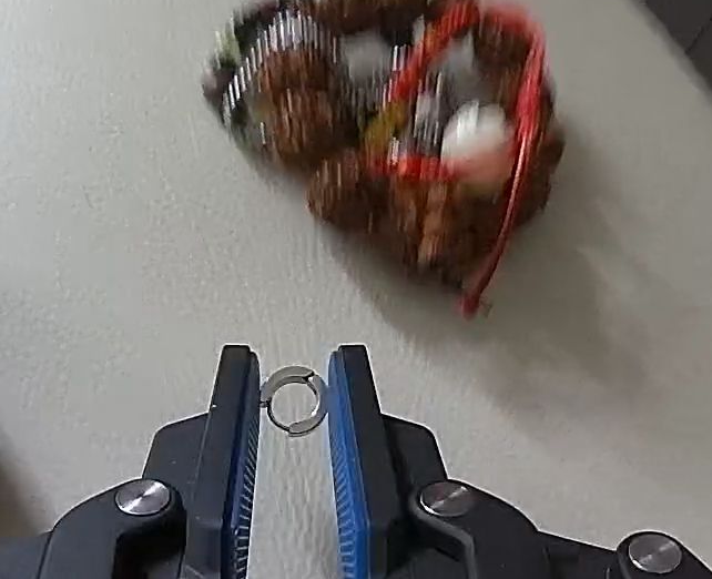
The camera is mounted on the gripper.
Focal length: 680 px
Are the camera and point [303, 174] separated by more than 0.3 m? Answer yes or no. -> no
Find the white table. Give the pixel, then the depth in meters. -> [85, 41], 0.17 m
